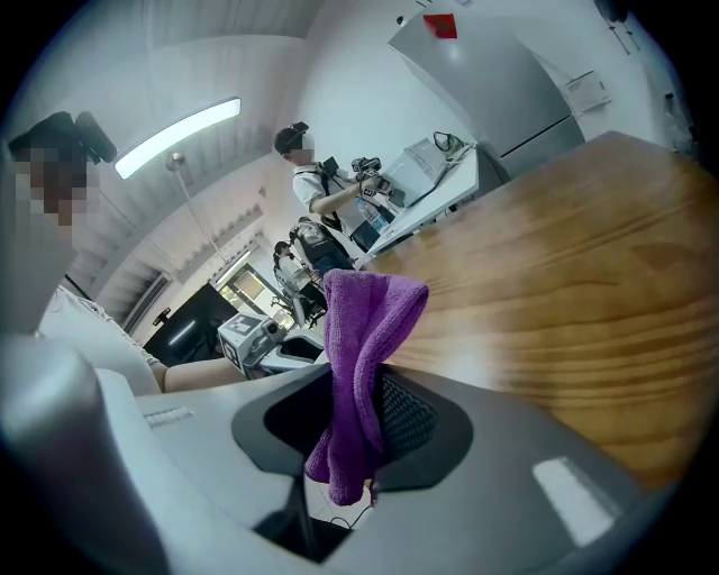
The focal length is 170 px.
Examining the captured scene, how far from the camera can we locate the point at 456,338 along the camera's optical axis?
0.184 m

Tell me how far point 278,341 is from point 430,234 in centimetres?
49.2

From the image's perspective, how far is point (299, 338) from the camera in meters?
0.277

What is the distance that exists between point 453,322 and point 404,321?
0.480ft

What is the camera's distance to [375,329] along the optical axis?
9.9cm

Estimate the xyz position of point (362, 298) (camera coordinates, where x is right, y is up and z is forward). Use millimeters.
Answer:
(3, -9, 105)

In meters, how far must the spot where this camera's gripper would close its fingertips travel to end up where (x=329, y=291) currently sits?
0.049

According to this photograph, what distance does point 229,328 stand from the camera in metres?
0.237

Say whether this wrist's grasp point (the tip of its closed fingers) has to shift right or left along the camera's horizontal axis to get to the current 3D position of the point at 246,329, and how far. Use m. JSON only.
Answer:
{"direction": "left", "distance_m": 0.177}

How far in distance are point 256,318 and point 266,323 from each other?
30 millimetres

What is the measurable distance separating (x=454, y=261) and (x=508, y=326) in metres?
0.186

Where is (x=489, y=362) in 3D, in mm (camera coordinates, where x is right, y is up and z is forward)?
(128, -77, 133)

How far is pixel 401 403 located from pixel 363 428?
3.2 cm

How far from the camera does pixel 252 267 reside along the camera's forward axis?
14.842 ft

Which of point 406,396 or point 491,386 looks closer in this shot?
point 406,396

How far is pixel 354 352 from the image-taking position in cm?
9.6

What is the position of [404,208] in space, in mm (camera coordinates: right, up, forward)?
(302, 483, 1023)

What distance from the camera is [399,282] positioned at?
107 mm

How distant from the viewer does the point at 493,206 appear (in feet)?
1.009

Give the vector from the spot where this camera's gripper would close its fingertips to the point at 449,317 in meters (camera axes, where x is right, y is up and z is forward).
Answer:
(0.135, 0.005, 0.111)

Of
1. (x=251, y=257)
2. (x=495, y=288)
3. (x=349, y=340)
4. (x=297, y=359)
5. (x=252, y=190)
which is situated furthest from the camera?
(x=251, y=257)

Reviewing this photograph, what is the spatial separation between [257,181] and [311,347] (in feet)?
13.169

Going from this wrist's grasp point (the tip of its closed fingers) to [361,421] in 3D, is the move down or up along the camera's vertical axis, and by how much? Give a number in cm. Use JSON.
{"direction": "down", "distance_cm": 2.8}

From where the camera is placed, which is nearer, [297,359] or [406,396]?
[406,396]

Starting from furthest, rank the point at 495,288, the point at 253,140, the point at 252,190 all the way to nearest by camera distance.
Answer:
the point at 252,190
the point at 253,140
the point at 495,288

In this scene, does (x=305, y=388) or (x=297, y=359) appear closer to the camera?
(x=305, y=388)

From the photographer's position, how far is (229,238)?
3436 millimetres
